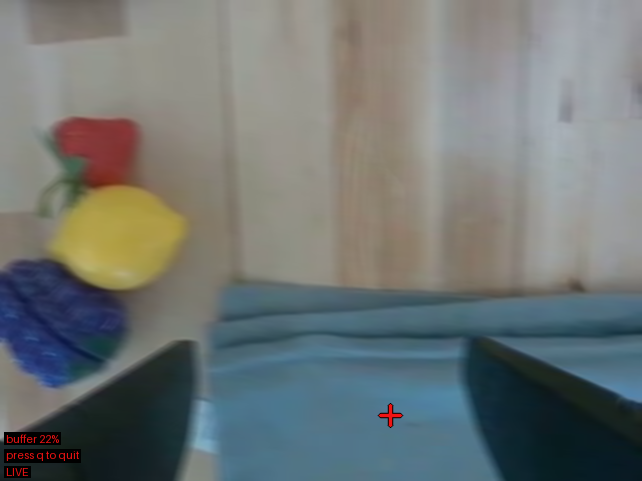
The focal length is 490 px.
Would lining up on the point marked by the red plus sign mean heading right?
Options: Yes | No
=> Yes
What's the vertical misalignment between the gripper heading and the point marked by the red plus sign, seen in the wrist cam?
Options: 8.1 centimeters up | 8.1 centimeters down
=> 8.1 centimeters down
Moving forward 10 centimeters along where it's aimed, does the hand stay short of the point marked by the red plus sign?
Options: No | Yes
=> No
